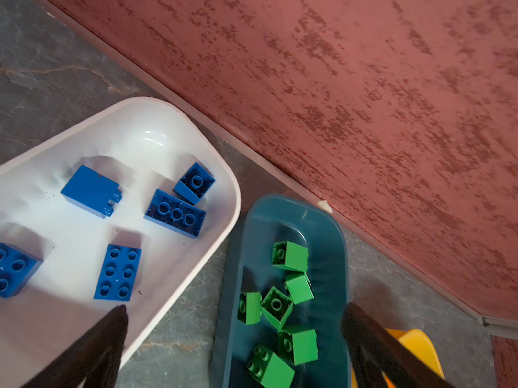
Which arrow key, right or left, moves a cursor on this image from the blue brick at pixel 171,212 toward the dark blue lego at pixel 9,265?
left
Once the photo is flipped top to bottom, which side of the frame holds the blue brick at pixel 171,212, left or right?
left
